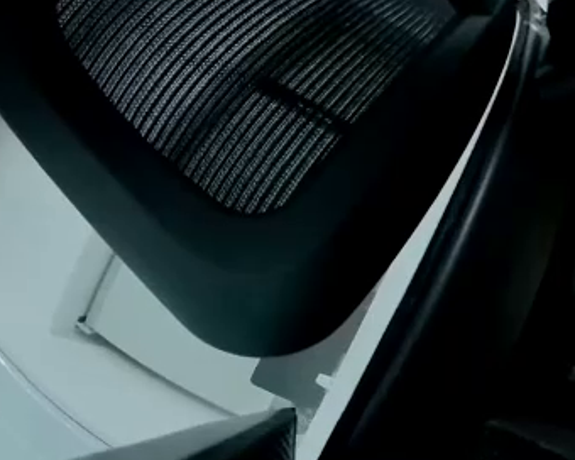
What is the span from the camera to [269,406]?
0.936 metres

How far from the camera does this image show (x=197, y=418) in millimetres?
866

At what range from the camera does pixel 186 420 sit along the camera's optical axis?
82.7 cm

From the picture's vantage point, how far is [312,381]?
77.7cm

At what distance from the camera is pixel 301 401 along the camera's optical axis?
0.759 metres

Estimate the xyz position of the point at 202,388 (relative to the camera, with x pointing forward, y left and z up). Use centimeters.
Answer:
(95.8, 38.9, -61.7)

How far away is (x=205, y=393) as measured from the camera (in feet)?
3.126

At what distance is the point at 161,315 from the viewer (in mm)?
1038

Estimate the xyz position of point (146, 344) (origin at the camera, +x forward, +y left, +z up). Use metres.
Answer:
(1.007, 0.612, -0.434)

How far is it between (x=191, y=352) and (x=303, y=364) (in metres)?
0.493

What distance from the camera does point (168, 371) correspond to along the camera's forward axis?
0.978 m

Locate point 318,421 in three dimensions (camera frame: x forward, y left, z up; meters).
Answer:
(0.705, -0.064, -0.631)

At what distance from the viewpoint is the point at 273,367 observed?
791 millimetres
